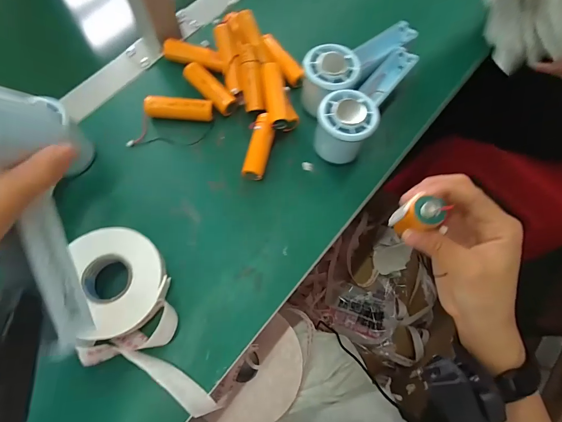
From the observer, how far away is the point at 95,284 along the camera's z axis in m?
0.299

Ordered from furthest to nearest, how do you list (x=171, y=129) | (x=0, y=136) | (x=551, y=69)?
(x=551, y=69) > (x=171, y=129) > (x=0, y=136)

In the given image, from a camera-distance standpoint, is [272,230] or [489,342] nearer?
[489,342]

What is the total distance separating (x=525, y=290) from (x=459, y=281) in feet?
3.667

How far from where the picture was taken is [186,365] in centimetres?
28.5

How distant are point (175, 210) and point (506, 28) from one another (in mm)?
422

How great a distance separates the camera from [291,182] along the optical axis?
352 millimetres

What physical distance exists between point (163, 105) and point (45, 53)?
0.344 metres

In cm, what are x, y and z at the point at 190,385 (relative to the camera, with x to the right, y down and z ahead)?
(-7.7, 14.9, 27.6)

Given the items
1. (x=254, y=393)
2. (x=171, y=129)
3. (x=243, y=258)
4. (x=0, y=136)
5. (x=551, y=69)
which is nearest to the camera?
(x=0, y=136)

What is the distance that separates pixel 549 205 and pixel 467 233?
425mm

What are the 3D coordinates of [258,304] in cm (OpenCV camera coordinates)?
(-2.1, 8.9, 30.8)

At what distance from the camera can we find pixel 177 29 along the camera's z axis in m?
0.388

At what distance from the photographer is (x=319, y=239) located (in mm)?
332

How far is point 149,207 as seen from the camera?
334 millimetres

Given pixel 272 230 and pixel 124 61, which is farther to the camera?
pixel 124 61

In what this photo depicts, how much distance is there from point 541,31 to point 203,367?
476 mm

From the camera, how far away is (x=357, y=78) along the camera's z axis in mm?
331

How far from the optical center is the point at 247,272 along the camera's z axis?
0.317 meters

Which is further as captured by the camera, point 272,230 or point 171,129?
point 171,129

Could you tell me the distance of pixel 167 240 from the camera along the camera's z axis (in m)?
0.323

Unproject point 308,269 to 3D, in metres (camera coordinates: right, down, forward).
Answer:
(0.027, 0.058, 0.321)

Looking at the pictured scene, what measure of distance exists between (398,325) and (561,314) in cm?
55.7
